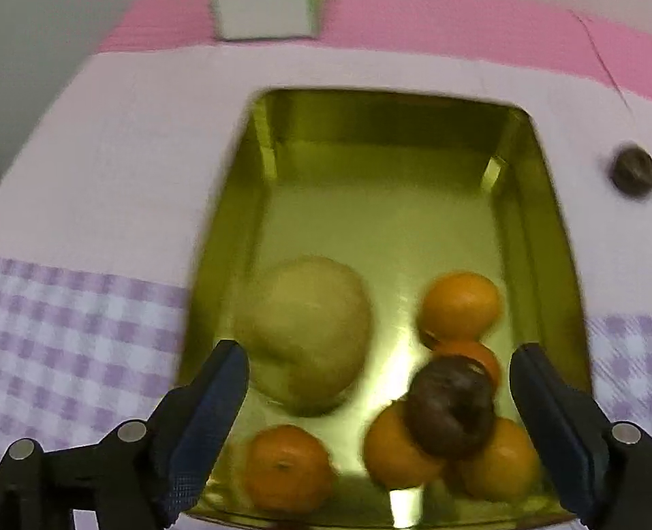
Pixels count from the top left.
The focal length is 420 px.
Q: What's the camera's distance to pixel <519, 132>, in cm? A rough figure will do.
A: 23 cm.
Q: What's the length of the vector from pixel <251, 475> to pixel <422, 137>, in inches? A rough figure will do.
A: 9 in.
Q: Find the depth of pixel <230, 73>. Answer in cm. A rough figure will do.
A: 32 cm.
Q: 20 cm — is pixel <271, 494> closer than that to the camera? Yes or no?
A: Yes.
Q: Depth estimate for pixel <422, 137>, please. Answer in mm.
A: 258 mm.
